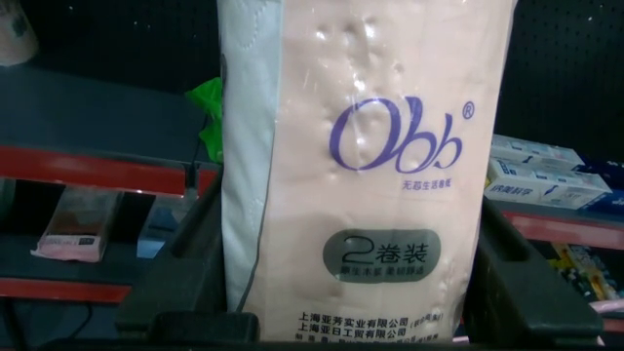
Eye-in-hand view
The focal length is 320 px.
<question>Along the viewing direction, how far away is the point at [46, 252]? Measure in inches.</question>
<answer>The depth is 25.8 inches.</answer>
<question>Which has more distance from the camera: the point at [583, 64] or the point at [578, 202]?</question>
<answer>The point at [583, 64], I'd say.</answer>
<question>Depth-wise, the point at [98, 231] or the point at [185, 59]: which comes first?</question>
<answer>Closer: the point at [185, 59]</answer>
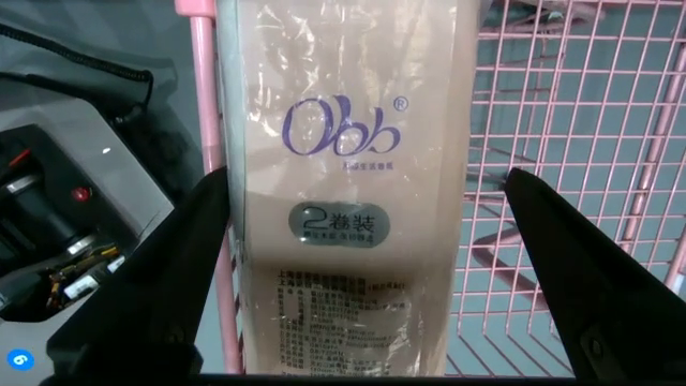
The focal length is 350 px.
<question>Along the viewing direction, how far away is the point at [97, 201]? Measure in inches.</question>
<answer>The depth is 24.7 inches.</answer>
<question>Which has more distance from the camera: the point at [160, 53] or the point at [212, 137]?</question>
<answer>The point at [160, 53], I'd say.</answer>
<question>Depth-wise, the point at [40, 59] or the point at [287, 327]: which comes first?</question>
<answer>Closer: the point at [287, 327]</answer>
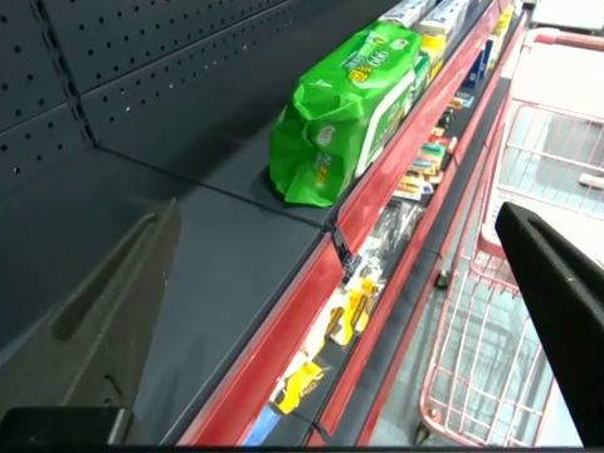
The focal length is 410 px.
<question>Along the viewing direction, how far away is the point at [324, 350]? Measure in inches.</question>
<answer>The depth is 28.9 inches.</answer>
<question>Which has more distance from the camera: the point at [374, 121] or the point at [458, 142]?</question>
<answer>The point at [458, 142], I'd say.</answer>
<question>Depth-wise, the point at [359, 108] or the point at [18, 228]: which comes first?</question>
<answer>Closer: the point at [359, 108]</answer>
